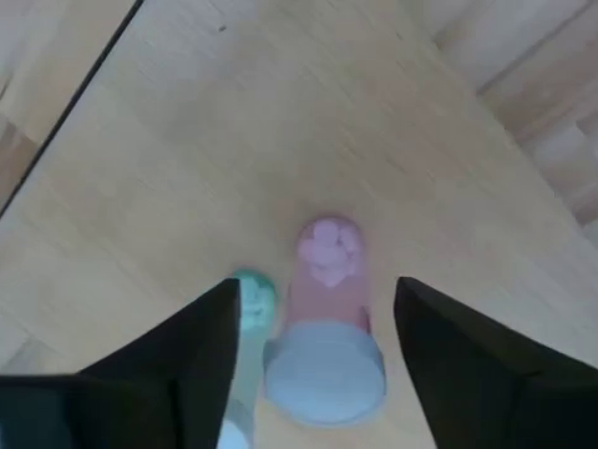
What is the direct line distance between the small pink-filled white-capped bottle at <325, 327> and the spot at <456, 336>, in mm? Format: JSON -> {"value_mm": 26}
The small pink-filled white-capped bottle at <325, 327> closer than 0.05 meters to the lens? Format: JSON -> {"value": false}
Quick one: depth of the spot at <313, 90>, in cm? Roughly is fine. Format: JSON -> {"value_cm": 12}
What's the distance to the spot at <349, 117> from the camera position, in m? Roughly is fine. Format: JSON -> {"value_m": 0.12}
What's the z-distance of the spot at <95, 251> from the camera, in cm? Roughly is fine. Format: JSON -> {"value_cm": 16}
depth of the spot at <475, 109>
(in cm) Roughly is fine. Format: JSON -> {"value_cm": 12}
